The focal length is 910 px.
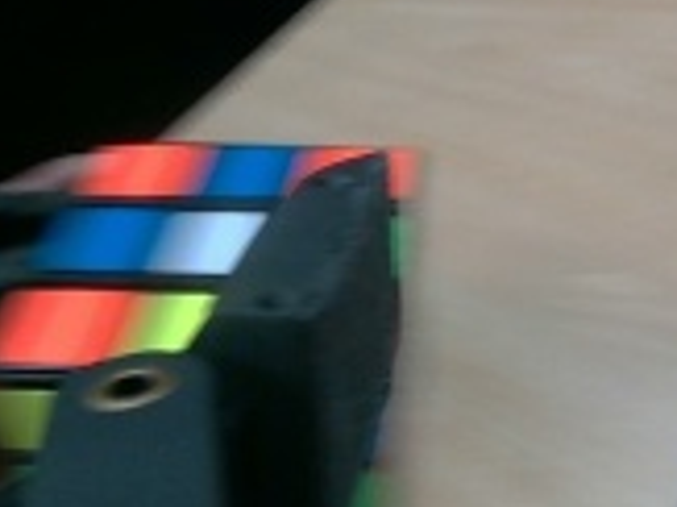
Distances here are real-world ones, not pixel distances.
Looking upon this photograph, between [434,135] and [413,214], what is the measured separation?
49 mm

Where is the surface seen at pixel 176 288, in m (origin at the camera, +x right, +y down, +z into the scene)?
(-0.024, 0.005, 0.150)

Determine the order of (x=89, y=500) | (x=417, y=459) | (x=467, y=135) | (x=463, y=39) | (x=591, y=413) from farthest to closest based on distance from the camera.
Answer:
(x=463, y=39) > (x=467, y=135) > (x=417, y=459) > (x=591, y=413) > (x=89, y=500)

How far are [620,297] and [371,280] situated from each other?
203 millimetres

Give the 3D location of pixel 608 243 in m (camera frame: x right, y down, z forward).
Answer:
(0.090, -0.003, 0.294)

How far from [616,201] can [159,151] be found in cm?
18.1

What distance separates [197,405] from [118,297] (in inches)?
3.31

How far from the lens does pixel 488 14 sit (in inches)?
17.40

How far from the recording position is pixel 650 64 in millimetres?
345

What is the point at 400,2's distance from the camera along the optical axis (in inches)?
19.86

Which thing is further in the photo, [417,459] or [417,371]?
[417,371]

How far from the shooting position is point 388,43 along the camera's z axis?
0.478 meters

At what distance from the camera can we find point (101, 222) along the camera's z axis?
0.539 ft

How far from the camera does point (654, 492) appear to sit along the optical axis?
0.749ft

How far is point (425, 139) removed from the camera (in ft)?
1.303

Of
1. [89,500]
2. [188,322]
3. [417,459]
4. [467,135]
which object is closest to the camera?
[89,500]

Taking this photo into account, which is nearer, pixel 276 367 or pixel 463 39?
pixel 276 367

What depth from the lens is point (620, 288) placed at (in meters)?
0.279

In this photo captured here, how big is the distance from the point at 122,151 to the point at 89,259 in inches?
1.12

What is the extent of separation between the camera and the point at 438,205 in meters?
0.360

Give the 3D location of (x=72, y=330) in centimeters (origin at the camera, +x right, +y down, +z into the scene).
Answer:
(-3.6, 1.0, 14.0)

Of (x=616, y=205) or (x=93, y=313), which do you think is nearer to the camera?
(x=93, y=313)

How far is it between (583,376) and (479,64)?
0.639ft
